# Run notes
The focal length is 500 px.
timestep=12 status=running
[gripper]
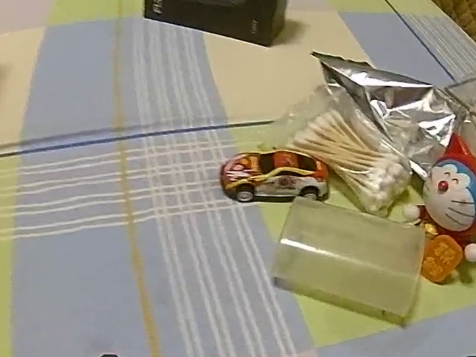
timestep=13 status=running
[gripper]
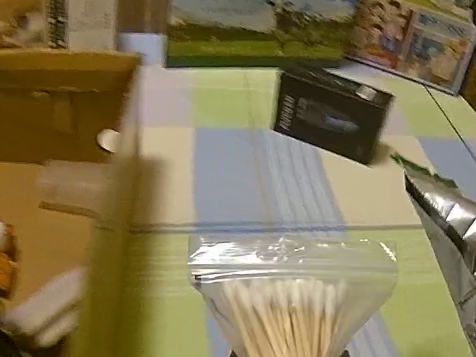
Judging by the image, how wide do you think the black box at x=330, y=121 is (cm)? The black box at x=330, y=121 is roughly 8.7 cm across.
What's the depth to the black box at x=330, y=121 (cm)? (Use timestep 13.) The black box at x=330, y=121 appears at a camera distance of 55.4 cm.
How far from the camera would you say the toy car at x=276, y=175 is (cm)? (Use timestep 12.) Measured from the camera, the toy car at x=276, y=175 is 28.8 cm away.
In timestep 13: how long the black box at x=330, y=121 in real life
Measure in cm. The estimate for the length of the black box at x=330, y=121 is 12.5 cm.
